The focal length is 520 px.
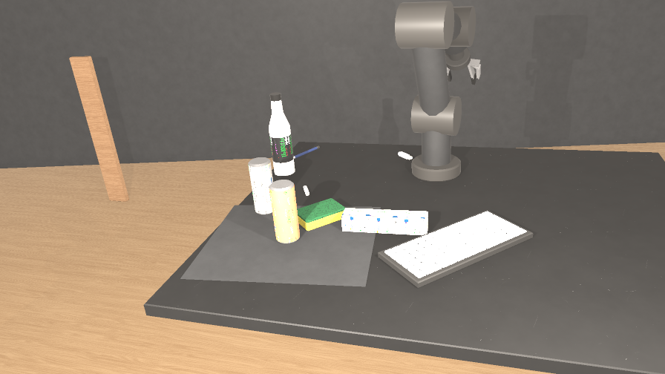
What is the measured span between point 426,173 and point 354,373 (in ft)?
3.207

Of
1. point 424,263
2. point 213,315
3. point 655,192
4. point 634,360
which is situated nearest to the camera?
point 634,360

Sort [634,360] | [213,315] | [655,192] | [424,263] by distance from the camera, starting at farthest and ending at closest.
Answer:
1. [655,192]
2. [424,263]
3. [213,315]
4. [634,360]

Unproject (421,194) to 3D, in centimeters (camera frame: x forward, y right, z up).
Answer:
(130.8, 22.6, -1.8)

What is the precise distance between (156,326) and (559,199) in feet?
5.949

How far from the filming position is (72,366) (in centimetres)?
212.2

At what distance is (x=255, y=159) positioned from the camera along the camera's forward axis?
48.78 inches

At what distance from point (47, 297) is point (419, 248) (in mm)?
2255

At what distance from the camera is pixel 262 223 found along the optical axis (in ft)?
4.019

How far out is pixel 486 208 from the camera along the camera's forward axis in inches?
47.88

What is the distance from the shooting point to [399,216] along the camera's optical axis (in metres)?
1.129

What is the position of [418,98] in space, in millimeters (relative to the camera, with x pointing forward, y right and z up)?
(1339, 221, 229)

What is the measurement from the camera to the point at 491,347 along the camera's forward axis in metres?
0.806

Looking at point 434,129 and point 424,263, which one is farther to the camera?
point 434,129

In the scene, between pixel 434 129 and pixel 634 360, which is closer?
pixel 634 360

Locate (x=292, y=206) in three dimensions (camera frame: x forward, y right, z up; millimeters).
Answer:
(1099, -86, -42)

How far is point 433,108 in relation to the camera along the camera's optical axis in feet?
4.228

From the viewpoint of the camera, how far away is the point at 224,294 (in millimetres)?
982

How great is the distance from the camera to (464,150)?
1.553 meters

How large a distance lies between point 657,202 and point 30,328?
2506mm

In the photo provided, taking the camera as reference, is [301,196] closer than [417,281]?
No

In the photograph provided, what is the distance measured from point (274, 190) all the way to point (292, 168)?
410mm

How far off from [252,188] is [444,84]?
524 millimetres
